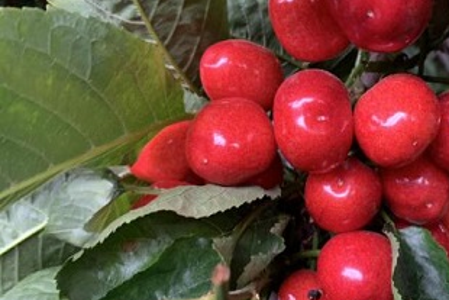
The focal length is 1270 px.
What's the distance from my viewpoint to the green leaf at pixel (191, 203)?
29.6 centimetres

